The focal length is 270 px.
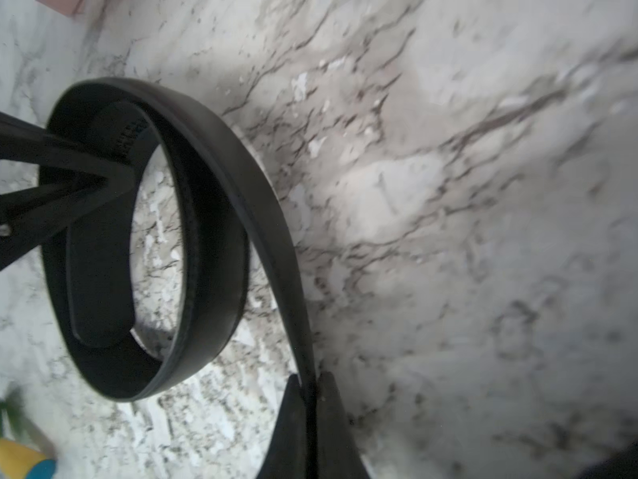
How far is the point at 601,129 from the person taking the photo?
7.1 centimetres

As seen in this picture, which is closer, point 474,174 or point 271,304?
point 474,174

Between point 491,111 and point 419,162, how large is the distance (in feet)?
0.07

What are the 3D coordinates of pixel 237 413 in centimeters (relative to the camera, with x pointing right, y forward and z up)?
(-4.1, 13.3, -8.1)

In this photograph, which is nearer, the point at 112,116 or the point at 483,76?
the point at 483,76

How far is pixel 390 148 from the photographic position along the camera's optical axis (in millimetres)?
95

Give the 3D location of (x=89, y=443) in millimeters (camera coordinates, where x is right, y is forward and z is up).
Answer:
(-197, 219, -163)

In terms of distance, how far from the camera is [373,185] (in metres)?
0.10

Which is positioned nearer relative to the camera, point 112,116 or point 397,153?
point 397,153

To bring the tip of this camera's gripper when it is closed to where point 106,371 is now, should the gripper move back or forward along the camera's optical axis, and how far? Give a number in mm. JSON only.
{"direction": "forward", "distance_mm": 56}

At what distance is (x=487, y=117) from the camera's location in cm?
8.2

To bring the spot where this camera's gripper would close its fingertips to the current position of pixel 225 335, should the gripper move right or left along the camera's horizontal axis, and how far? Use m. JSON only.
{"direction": "left", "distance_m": 0.040}

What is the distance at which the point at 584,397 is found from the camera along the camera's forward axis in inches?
2.88

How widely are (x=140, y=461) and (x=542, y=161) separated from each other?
267 millimetres

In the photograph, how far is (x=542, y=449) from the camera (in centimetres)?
7.7

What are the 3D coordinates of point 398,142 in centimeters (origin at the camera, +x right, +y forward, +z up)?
(2.7, 9.4, 3.1)

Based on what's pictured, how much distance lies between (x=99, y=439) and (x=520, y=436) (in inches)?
11.33

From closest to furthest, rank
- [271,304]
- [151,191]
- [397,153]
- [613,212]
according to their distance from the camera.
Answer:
[613,212] < [397,153] < [271,304] < [151,191]

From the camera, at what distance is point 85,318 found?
0.16 meters

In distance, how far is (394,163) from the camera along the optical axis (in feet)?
0.31

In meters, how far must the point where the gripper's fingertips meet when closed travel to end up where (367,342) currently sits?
0.03

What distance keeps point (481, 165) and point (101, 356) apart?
0.22 meters

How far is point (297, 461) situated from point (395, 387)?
0.153 ft

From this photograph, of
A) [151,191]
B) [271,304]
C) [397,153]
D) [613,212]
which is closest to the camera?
[613,212]

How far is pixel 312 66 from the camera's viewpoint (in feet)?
0.36

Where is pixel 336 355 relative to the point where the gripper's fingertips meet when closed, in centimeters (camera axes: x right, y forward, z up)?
(1.2, 1.1, 0.8)

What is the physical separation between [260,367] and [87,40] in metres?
0.28
